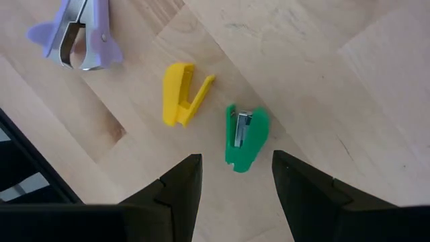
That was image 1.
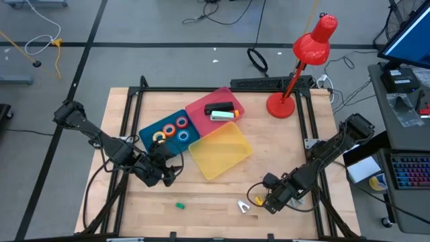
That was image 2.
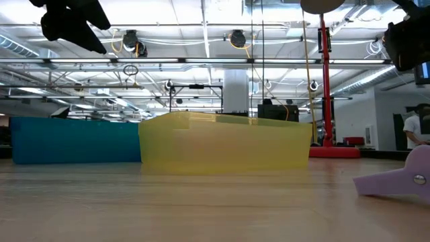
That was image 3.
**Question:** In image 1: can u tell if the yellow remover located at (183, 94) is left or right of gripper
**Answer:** Should be left.

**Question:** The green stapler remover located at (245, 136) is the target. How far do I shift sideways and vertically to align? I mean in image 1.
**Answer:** Needs 0.7 cm to the right and 0.3 cm up to point at the green stapler remover located at (245, 136).

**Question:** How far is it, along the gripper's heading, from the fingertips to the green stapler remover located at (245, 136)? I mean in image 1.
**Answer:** I'd say 2.1 cm.

